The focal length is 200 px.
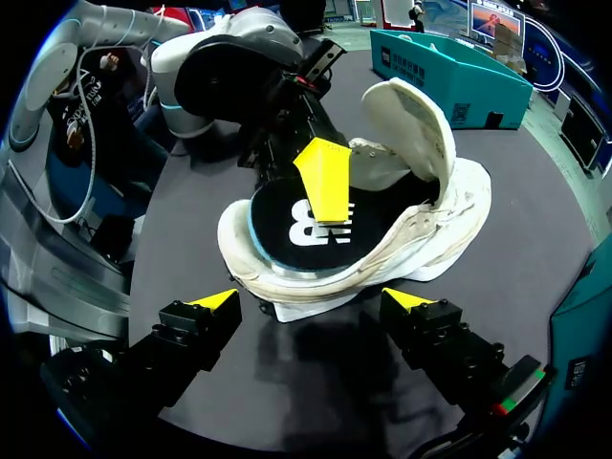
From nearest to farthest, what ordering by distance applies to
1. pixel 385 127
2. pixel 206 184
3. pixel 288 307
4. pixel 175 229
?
pixel 385 127
pixel 288 307
pixel 175 229
pixel 206 184

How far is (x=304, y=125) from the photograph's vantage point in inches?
4.17

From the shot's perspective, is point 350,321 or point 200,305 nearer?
point 200,305

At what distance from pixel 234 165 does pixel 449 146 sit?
0.33m

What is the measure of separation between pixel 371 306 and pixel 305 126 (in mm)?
166

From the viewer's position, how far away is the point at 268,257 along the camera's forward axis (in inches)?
4.51

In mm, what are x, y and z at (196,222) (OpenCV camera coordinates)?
(-173, 4, 276)

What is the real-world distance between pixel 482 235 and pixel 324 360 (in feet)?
0.76

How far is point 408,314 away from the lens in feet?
0.25

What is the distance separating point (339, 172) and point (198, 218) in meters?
0.26

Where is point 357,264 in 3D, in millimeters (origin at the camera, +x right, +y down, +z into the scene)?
(27, 26, 112)

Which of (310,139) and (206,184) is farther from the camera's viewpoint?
(206,184)

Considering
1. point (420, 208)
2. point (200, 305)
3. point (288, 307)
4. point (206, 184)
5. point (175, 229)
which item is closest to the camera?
point (200, 305)

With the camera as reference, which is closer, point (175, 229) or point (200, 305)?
point (200, 305)

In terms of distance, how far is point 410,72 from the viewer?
0.30 m

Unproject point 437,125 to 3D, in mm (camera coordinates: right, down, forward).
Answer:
(56, -42, 70)

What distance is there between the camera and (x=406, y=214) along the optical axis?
9.6 cm

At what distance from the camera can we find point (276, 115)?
0.412ft

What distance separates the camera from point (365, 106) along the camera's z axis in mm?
114

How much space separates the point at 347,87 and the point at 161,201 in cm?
49.6

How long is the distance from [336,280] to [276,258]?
1.47 inches

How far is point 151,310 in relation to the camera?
0.691ft

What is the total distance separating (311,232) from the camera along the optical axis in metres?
0.12
